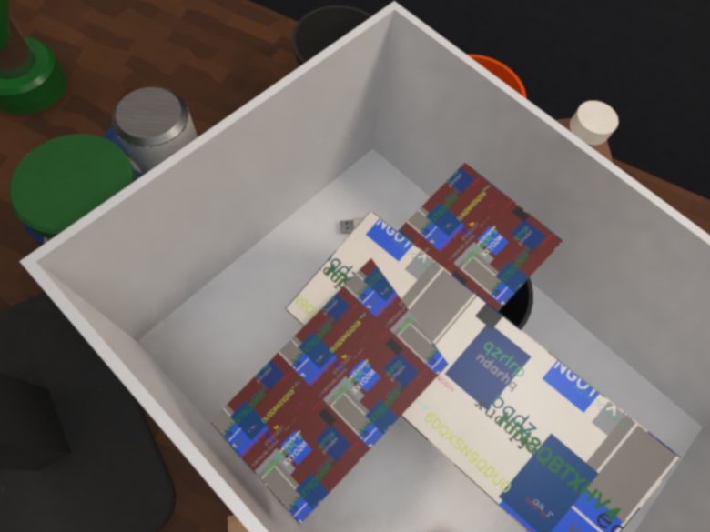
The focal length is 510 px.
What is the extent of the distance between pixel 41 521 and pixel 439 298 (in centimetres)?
33.0

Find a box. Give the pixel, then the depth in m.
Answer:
(374, 346), 0.279 m

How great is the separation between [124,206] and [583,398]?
27.4 cm

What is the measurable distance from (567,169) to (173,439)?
0.975 ft

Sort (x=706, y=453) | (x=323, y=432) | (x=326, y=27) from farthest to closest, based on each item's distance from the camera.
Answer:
1. (x=326, y=27)
2. (x=706, y=453)
3. (x=323, y=432)

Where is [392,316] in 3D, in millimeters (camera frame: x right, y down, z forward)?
(21, 28, 282)

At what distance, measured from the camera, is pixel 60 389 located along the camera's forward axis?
406 mm

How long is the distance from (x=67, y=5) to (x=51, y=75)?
134 millimetres

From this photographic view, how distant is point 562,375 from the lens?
261 mm

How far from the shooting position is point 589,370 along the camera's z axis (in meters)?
0.447

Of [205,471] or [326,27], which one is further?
[326,27]

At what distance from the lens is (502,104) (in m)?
0.357

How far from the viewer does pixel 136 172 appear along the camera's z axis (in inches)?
14.19

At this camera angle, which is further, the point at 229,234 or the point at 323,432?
the point at 229,234

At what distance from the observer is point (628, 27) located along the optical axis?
2.181ft

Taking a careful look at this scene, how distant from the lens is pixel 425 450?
412 mm

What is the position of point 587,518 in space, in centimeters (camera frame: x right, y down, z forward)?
(11.2, 12.2, 24.6)

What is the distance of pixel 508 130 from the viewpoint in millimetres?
369
